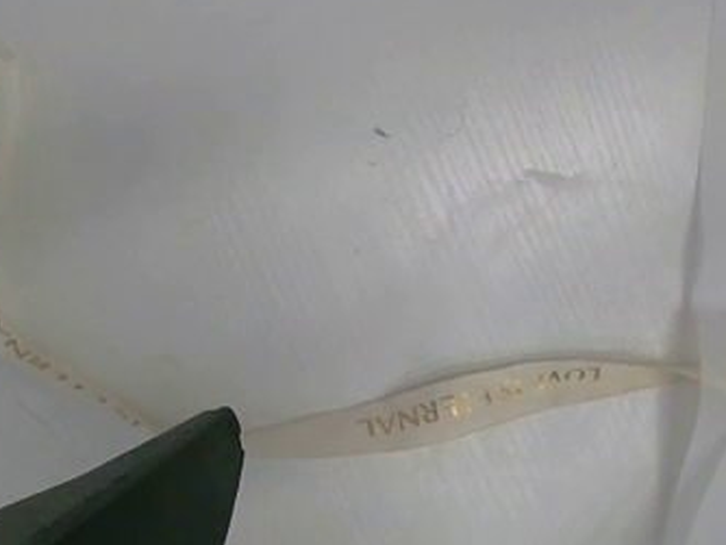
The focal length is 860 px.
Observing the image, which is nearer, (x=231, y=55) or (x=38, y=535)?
(x=38, y=535)

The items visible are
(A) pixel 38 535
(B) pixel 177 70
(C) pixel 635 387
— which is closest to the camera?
(A) pixel 38 535

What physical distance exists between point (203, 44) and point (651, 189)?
20.0 cm

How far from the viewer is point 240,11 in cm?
35.9

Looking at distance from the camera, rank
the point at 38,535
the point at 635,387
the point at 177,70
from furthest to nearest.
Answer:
1. the point at 635,387
2. the point at 177,70
3. the point at 38,535

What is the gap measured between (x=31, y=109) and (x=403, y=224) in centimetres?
15.1

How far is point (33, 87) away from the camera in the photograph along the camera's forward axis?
35.6cm

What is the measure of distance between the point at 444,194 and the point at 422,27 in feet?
0.229

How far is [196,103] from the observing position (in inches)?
14.18

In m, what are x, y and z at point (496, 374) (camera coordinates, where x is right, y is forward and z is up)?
(0.060, 0.376, -0.046)

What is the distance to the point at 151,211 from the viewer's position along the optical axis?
36.2cm

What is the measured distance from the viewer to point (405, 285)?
1.219 ft

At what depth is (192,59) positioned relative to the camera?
35.9 centimetres

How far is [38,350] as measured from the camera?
0.363 metres

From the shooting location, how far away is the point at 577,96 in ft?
1.216

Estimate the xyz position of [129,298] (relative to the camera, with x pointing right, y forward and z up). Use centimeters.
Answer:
(-9.3, 36.4, -1.1)

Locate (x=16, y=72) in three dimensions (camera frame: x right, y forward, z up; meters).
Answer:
(-0.131, 0.355, 0.076)

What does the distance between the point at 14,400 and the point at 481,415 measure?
19.2cm

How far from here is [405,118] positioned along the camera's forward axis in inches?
14.42

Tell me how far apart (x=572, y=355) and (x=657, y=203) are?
3.13 inches

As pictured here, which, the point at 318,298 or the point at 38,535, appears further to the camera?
the point at 318,298

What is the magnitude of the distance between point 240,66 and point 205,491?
0.255 metres

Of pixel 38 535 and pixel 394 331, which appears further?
pixel 394 331
